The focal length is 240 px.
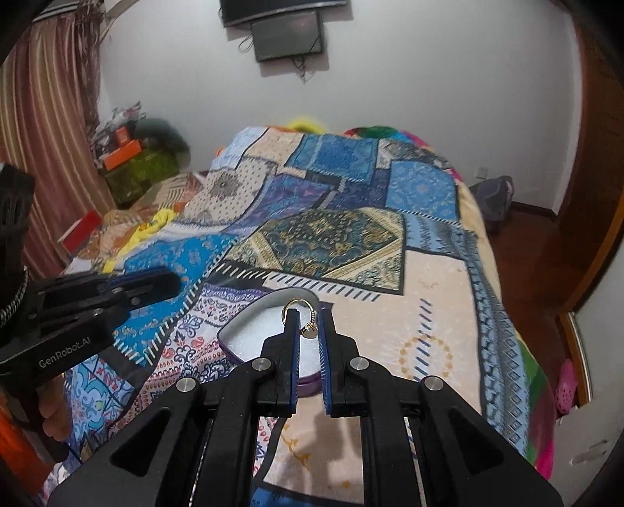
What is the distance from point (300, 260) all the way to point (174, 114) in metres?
1.776

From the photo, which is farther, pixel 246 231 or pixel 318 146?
pixel 318 146

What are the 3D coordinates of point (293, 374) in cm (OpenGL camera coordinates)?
(-0.4, -3.9, -7.5)

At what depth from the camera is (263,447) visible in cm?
14.0

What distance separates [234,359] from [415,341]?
0.167 m

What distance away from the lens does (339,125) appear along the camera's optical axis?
129.4 centimetres

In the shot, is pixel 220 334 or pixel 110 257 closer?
pixel 220 334

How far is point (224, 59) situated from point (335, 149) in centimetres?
115.1

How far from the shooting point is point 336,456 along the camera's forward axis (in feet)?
0.423

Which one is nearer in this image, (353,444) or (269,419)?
(353,444)

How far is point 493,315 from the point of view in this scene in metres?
0.212

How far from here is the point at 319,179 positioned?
23.83 inches

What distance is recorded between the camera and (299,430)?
14.8 cm

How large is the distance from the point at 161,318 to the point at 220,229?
0.907ft

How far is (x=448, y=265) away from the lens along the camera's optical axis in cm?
27.2

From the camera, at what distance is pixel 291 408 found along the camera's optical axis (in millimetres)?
65

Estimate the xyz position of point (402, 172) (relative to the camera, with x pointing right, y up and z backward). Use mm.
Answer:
(276, 238, -605)

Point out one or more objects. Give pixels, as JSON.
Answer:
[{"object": "wall screen", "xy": [289, 34]}, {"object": "gold ring", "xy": [300, 308]}]
